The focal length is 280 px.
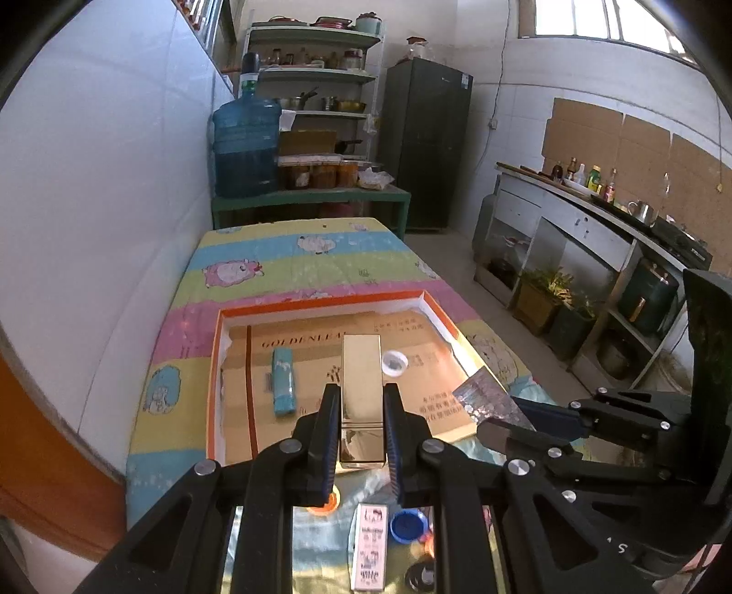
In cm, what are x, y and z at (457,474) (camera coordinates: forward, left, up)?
(6.6, -2.6, -4.3)

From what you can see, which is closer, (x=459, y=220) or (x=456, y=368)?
(x=456, y=368)

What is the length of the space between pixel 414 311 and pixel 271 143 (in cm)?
89.0

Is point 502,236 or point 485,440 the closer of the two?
point 485,440

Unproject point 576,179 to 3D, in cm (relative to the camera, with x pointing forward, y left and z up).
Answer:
(114.2, -126.2, 82.8)

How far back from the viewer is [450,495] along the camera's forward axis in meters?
0.059

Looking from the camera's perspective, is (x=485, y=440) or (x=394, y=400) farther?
(x=485, y=440)

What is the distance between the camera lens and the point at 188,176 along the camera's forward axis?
537mm

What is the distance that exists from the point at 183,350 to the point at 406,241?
1.958m

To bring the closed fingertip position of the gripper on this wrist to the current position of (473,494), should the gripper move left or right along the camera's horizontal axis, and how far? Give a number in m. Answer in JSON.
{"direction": "right", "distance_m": 0.029}

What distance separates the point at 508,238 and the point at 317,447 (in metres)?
1.672

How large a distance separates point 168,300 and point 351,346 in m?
0.432

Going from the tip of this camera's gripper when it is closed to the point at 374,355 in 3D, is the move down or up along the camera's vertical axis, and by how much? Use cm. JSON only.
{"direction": "up", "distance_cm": 1.9}

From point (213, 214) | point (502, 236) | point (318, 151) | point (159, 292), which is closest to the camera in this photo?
point (159, 292)

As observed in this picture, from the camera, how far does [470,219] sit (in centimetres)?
217.9

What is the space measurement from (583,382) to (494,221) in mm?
985

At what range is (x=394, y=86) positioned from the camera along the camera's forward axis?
62.01 inches

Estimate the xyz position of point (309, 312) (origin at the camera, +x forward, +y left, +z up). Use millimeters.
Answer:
(379, 72, 10)

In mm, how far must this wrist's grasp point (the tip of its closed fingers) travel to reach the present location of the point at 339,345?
218

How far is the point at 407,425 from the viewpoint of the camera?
9.2 centimetres

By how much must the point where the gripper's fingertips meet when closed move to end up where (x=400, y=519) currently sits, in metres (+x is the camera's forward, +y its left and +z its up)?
(0.054, -0.031, -0.128)

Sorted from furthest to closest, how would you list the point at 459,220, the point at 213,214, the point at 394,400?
the point at 459,220 > the point at 213,214 > the point at 394,400

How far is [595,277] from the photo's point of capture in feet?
3.563

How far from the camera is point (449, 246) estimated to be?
6.931 feet

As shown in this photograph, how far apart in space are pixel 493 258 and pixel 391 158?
3.529ft

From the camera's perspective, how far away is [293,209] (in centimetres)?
152.9

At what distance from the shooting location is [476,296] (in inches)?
59.96
